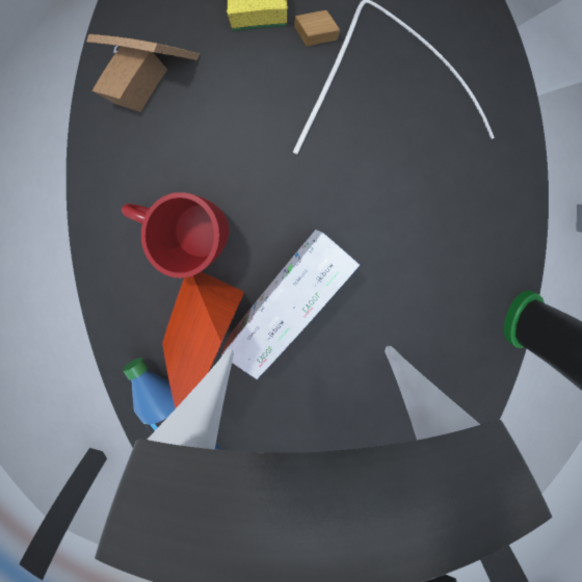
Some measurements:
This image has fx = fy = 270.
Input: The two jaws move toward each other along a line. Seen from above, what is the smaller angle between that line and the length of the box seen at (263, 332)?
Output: 50 deg
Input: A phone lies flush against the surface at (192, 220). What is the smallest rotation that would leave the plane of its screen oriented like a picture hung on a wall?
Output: 90 deg
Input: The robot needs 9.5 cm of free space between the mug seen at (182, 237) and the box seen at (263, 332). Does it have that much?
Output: no
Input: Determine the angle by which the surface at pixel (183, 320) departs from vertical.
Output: 30 deg
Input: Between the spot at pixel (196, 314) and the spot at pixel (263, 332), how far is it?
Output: 6.4 cm
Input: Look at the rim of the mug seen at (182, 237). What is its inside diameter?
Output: 6.4 cm
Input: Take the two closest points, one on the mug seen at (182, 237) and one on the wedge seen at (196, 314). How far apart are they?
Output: 0.9 cm
